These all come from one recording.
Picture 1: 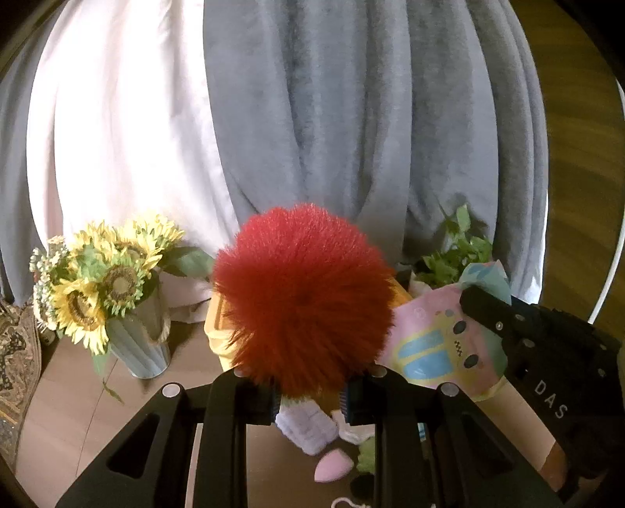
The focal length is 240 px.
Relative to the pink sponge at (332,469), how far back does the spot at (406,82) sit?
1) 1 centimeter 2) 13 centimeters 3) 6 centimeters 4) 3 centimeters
3)
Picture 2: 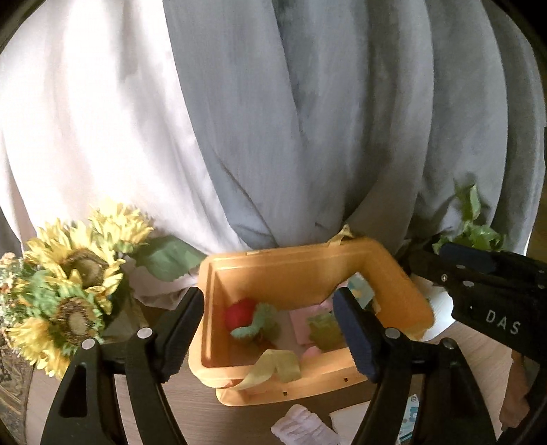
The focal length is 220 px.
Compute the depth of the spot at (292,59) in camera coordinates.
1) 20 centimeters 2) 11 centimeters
1)
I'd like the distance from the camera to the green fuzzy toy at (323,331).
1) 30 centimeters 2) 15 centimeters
1)
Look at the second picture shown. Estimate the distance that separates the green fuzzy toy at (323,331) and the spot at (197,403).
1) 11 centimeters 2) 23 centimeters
2)
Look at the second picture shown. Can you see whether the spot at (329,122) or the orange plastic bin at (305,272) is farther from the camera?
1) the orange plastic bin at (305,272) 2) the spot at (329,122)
1)
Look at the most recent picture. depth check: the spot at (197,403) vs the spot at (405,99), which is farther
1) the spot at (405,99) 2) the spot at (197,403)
2)
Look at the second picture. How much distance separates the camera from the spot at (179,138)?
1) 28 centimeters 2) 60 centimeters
1)
